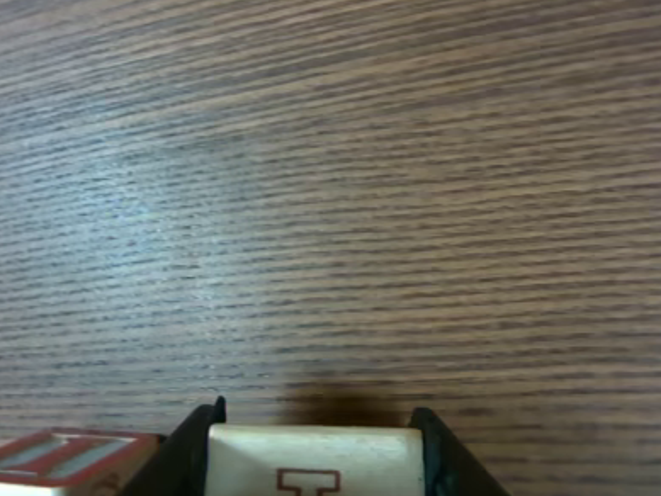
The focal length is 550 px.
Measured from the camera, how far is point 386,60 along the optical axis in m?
0.11

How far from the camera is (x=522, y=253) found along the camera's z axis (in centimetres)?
10.1

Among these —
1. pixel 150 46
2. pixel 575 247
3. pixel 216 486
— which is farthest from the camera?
pixel 150 46

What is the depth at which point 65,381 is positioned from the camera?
12.4 centimetres

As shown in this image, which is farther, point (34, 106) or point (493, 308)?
point (34, 106)

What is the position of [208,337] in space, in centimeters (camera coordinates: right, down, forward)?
(-2.6, 1.9, 11.6)

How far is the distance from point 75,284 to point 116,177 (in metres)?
0.03

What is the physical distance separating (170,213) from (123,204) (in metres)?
0.01

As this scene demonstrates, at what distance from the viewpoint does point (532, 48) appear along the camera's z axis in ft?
0.33

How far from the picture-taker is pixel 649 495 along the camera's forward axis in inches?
3.75

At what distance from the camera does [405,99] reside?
0.11 m

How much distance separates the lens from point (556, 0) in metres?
0.10

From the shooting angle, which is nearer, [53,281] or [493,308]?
[493,308]

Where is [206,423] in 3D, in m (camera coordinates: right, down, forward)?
(-0.019, 0.027, 0.084)

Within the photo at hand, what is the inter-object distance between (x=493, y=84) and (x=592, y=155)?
22 mm

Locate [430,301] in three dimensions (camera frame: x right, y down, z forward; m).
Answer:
(0.019, 0.010, 0.105)

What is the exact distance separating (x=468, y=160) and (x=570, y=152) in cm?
1.8

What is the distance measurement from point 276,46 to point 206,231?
0.04m

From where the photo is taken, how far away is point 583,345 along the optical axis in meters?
0.10

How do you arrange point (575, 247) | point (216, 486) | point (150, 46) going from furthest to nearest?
point (150, 46) > point (575, 247) > point (216, 486)

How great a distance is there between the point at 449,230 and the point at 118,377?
7.8 cm

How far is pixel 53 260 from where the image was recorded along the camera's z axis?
0.414 feet

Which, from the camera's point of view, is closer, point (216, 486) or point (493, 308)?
point (216, 486)
